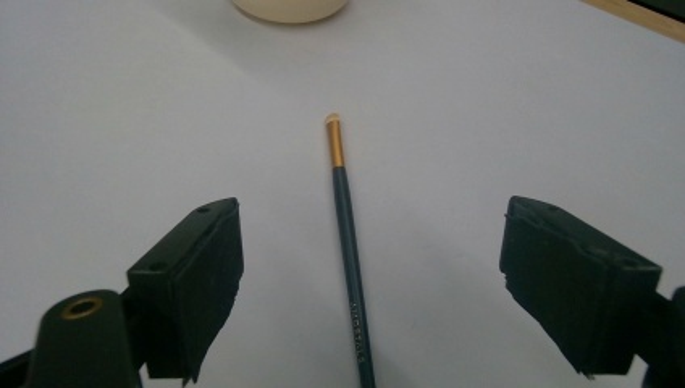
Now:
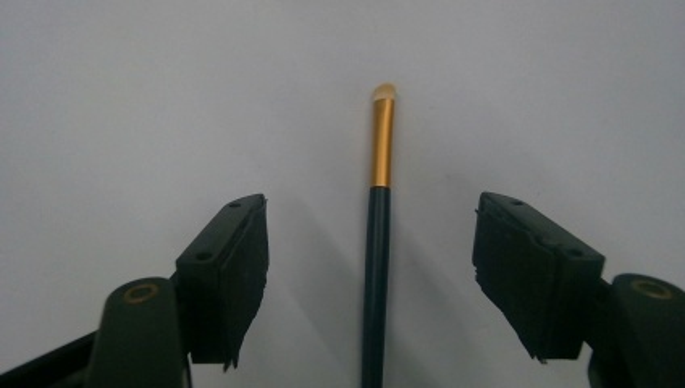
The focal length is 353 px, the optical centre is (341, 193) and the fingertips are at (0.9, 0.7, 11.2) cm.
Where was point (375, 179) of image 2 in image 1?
[334, 161]
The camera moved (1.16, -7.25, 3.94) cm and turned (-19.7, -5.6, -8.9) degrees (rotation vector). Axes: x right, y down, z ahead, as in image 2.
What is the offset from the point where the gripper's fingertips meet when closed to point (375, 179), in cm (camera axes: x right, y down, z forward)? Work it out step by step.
In image 1: (334, 161)
Lens distortion: small
Corrected for the turn = (334, 161) rotated by (19.7, 5.6, 8.9) degrees = (386, 31)
Disparity in y = 31 − 179 = -148 px
Pixels from centre = 31 − 193 = -162 px
Depth = (focal length × move down − pixels from centre × move ahead) / disparity = (353 × (-7.25) − (-162) × 3.94) / (-148) = (-2559.25 − (-638.28)) / (-148) = -1920.97 / (-148) = 13.0 cm
Right of the camera = (x − centre x) × depth / focal length = (375 − 341) × 13.0 / 353 = 1.3 cm
Down from the camera = (y − centre y) × depth / focal length = (179 − 193) × 13.0 / 353 = -0.5 cm
From the fingertips = (right, down, depth) − fingertips = (1.3, -0.5, 13.0) − (0.9, 0.7, 11.2) = (0.4, -1.2, 1.8) cm
If I closed now, would that point be between the fingertips? no
